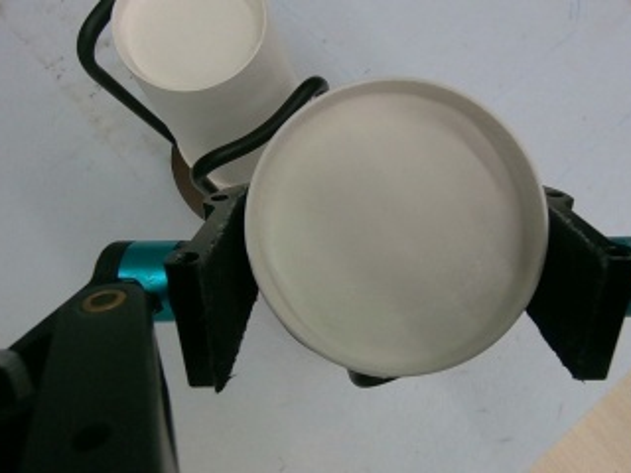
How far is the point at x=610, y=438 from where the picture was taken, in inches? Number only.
10.2
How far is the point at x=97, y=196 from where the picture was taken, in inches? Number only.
11.8
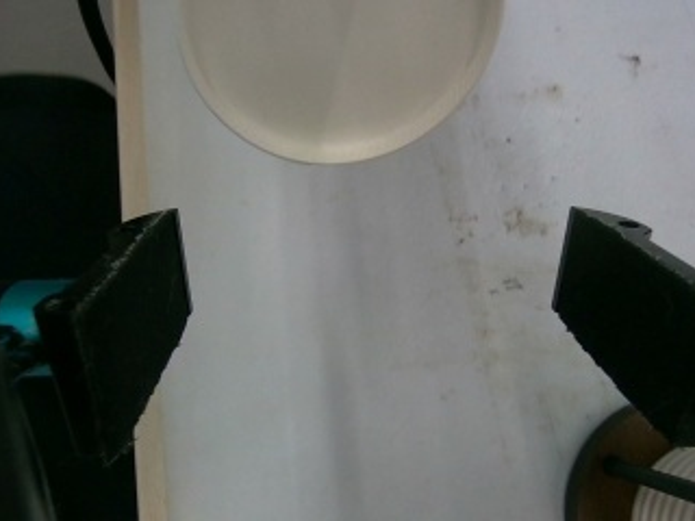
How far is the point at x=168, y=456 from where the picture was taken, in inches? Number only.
7.6
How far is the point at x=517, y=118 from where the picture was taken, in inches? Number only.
9.5
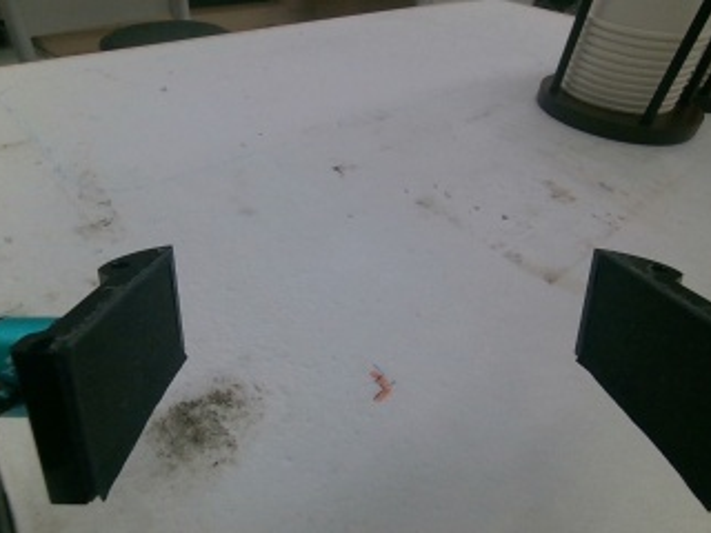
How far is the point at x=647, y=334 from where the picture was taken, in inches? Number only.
3.3
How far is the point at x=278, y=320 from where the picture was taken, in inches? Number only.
6.7
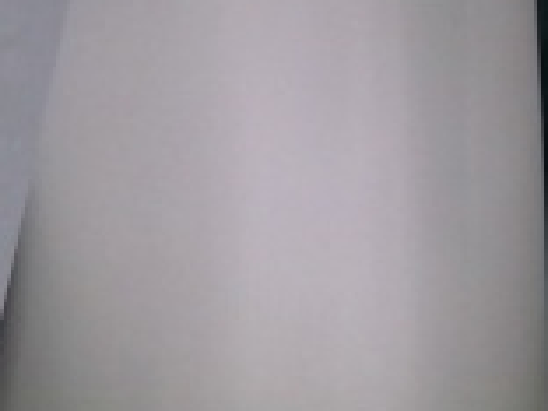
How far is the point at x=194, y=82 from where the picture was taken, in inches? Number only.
3.0
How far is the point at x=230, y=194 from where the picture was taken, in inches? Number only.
2.5
